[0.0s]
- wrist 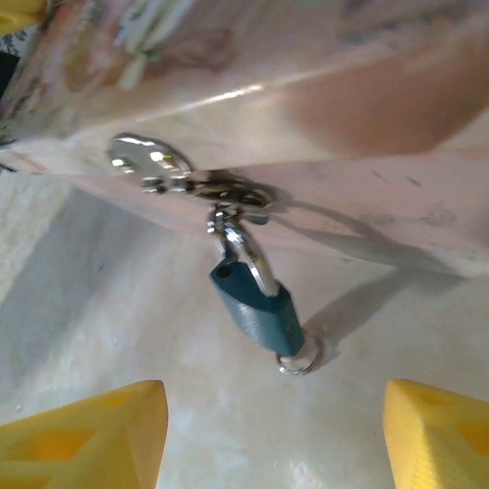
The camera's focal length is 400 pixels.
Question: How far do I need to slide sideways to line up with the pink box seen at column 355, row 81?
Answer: right 0.7 centimeters

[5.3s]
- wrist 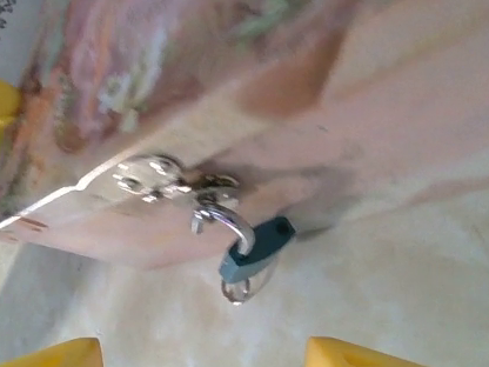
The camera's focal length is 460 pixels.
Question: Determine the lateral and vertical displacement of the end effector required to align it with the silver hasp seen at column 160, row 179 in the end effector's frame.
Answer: left 1.2 centimeters, up 1.9 centimeters

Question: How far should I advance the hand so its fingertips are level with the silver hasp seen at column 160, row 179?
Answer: about 4.7 centimeters

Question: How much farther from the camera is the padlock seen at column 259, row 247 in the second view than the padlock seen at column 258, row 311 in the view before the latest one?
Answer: 5.4 centimeters

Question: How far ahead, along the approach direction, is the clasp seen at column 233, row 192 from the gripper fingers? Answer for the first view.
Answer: about 1.3 centimeters

